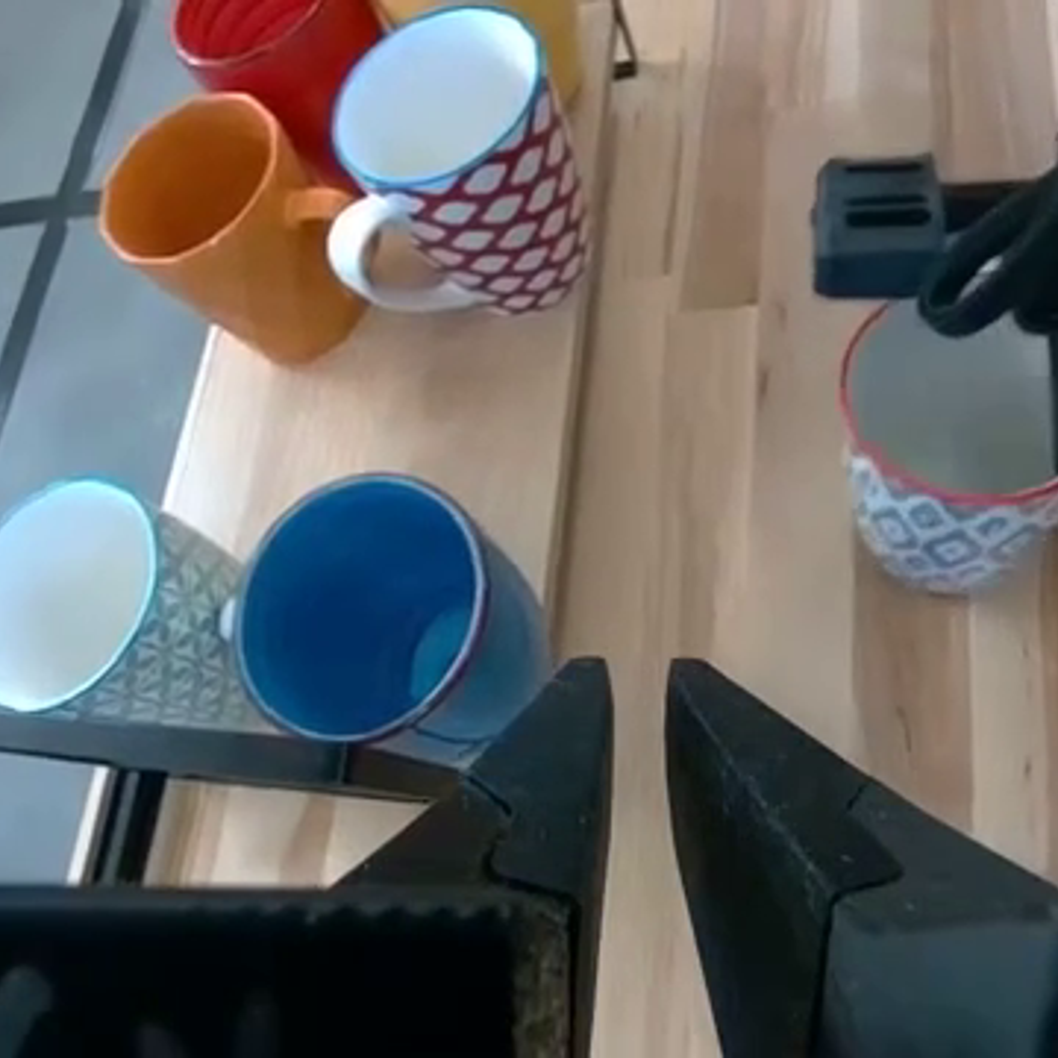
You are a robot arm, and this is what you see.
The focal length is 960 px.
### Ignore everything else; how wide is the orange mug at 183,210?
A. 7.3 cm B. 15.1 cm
A

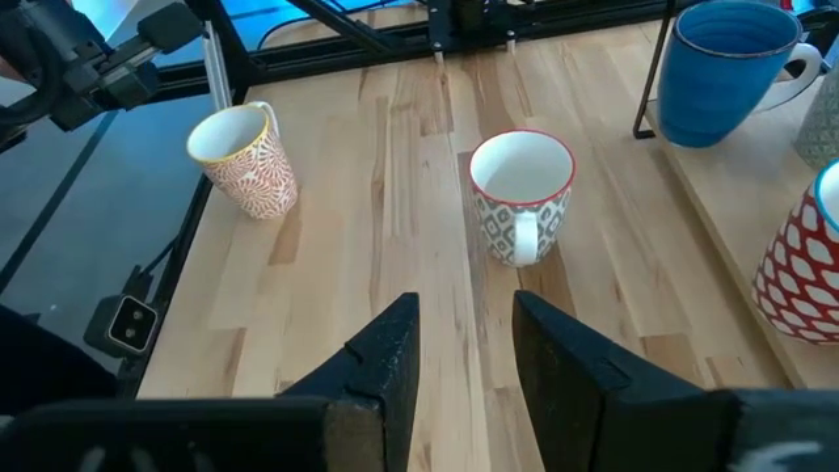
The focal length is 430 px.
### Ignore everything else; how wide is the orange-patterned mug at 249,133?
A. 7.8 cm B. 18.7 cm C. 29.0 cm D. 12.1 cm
A

